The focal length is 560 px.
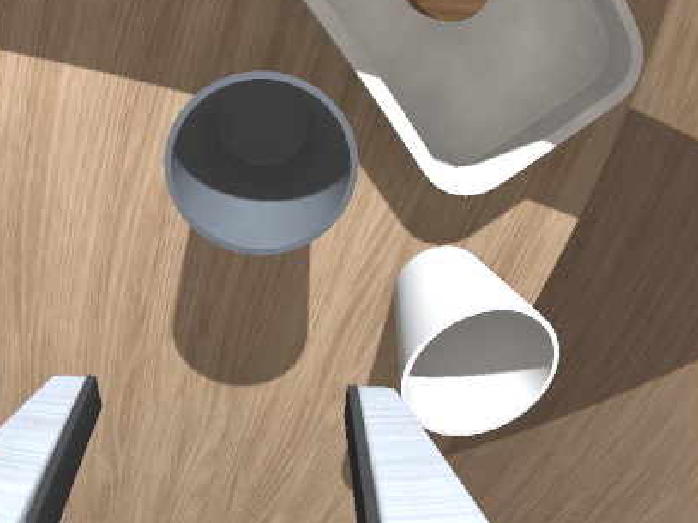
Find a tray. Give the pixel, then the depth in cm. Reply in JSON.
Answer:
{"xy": [489, 62], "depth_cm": 28.2}

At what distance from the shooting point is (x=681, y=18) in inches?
24.86

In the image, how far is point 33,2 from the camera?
0.772ft

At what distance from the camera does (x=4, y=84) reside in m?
0.25

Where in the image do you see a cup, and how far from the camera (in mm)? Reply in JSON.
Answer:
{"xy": [261, 163], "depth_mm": 292}

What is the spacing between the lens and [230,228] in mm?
238

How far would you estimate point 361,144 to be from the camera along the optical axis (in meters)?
0.30

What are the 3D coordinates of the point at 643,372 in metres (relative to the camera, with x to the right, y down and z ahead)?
(0.358, 0.133, 0.601)

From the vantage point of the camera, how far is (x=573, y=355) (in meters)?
0.74

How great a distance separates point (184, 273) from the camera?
322 mm

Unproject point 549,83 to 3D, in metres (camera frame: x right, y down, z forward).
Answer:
(0.115, -0.099, 0.292)

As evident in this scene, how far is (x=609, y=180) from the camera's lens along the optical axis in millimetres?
748
